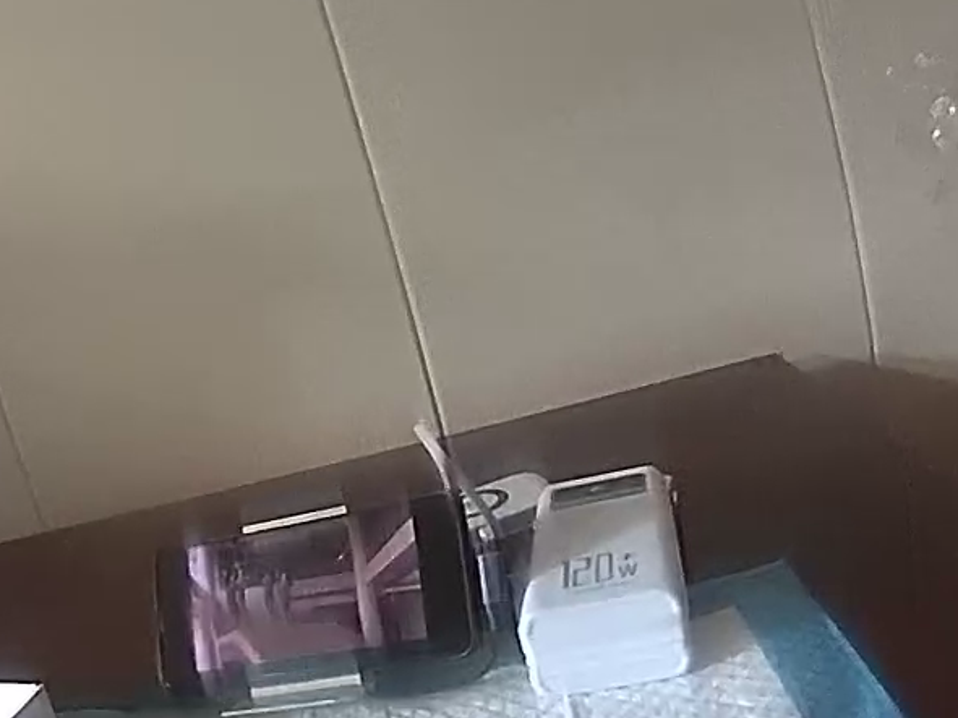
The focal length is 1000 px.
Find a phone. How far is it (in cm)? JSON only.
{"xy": [320, 603], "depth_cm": 44.8}
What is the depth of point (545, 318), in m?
0.807
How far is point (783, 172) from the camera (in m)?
0.741
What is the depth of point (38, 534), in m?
0.881
